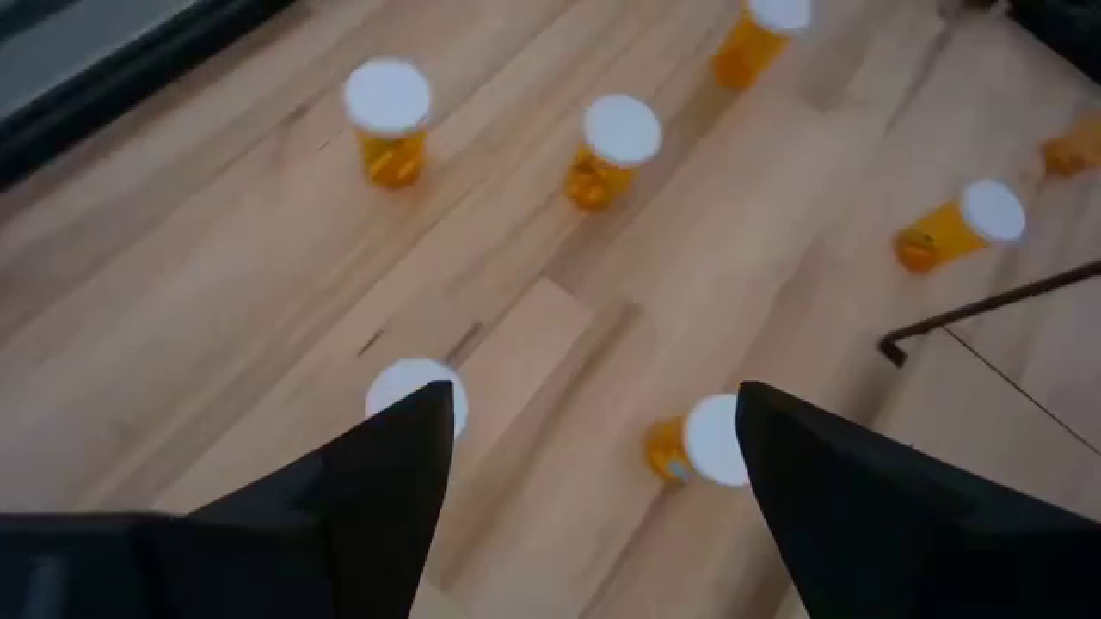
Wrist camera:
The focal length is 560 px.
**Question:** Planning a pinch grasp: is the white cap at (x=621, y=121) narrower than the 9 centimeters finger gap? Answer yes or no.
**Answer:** yes

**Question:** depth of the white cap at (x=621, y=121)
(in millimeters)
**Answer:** 323 millimeters

